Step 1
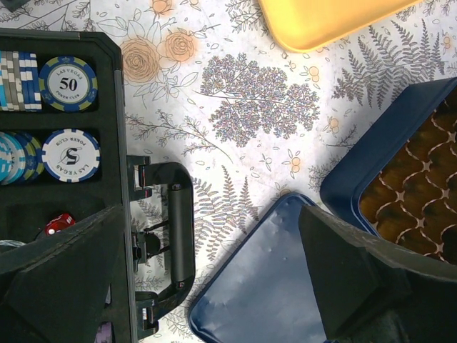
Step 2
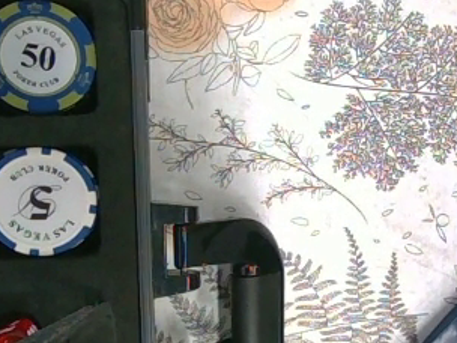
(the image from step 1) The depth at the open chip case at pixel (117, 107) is 8.9 inches.
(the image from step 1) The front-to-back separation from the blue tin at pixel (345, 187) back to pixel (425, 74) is 2.3 inches.
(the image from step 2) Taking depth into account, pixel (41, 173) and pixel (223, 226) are 2.9 inches apart.
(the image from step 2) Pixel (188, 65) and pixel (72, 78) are 2.6 inches apart.
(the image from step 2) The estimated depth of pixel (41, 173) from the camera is 9.7 inches.
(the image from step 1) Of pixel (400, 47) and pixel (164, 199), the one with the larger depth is pixel (400, 47).
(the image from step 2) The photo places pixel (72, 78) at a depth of 9.7 inches.
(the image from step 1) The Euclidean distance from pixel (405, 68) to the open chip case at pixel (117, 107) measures 12.8 inches.
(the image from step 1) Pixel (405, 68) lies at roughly 14.2 inches from the camera.
